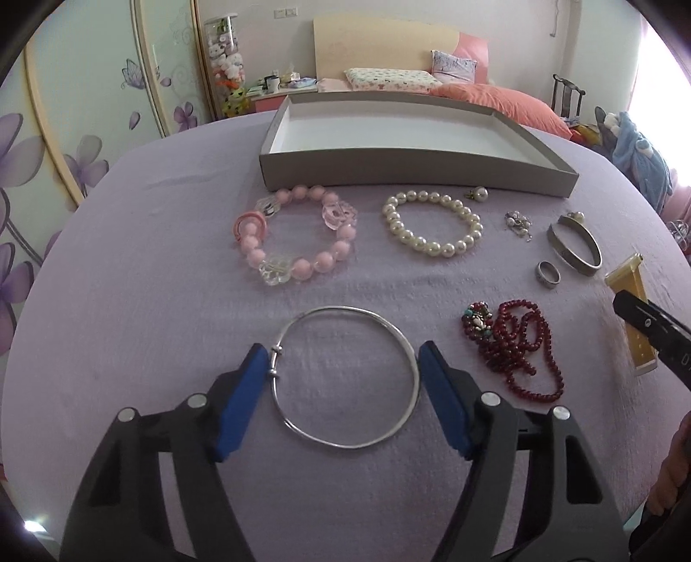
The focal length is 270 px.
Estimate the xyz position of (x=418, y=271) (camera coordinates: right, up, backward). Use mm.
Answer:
(43, 6, -152)

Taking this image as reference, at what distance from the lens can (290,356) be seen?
0.403 feet

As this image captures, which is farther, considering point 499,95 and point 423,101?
point 499,95

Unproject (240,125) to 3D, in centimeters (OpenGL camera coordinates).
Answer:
(-15.3, 23.1, -31.9)

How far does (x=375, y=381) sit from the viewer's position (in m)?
0.12

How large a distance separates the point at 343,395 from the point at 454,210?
0.506 ft

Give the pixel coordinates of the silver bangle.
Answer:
[345,376]

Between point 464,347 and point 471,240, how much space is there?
74mm

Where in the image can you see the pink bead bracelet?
(293, 233)

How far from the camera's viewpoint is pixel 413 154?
181mm

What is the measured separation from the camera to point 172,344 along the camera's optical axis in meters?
0.12

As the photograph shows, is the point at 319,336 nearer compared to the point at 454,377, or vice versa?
the point at 454,377

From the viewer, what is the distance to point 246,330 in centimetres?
13.1

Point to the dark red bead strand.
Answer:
(513, 346)

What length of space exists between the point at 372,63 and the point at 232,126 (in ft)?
6.32

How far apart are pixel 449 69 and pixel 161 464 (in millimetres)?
2428

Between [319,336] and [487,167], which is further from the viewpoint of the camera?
[487,167]

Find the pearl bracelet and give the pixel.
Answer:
(432, 225)

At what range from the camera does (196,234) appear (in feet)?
0.58

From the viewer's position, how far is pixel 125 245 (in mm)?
176

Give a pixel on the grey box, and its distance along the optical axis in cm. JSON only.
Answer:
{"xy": [414, 169], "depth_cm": 19.3}

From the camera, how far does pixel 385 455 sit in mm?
95
